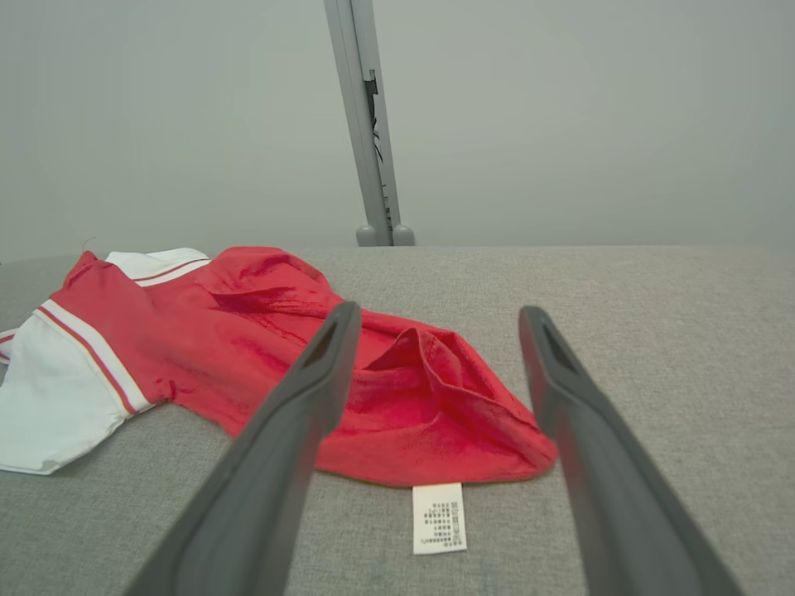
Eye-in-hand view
Question: in the photo, does the small white tag have to go down or up to get to the garment located at [179, 328]?
(A) down
(B) up
Answer: B

Question: To reach the small white tag, which way would the garment located at [179, 328] need to slide across the image, right or left?
(A) right
(B) left
Answer: A

Question: Would a finger opening of 0.01 m be wide enough for the small white tag?
(A) Yes
(B) No
Answer: B

